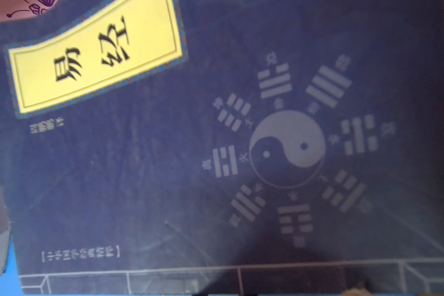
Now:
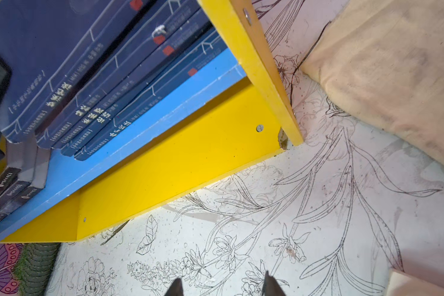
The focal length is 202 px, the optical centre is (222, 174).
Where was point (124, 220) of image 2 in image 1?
hidden
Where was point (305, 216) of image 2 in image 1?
out of view
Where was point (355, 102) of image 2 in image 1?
hidden
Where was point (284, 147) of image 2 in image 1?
hidden
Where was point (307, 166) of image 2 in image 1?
hidden
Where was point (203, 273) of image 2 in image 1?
out of view
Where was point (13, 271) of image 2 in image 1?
out of view
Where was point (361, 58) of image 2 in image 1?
hidden
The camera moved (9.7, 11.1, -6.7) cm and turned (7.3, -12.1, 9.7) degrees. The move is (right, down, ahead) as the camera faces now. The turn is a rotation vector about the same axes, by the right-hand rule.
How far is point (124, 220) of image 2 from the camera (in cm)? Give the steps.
In image 1: hidden, so can't triangulate
Depth ≈ 37.6 cm
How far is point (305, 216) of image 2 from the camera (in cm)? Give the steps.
In image 1: out of view, so can't triangulate
Depth ≈ 21.7 cm
